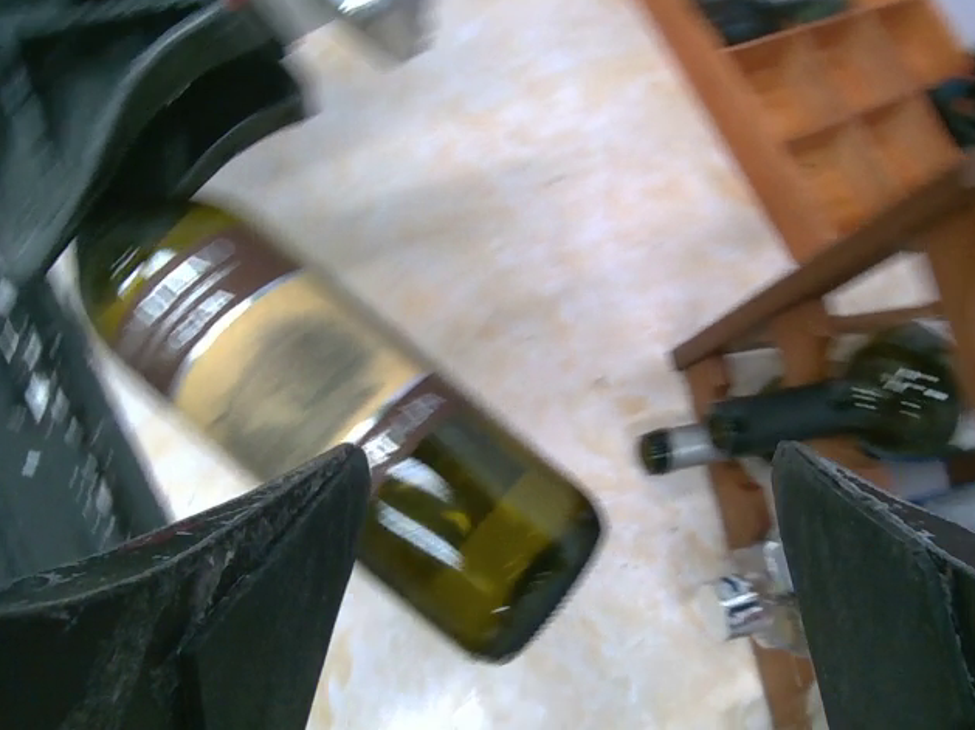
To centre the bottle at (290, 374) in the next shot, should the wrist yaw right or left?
left
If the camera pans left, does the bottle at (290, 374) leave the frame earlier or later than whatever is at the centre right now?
later
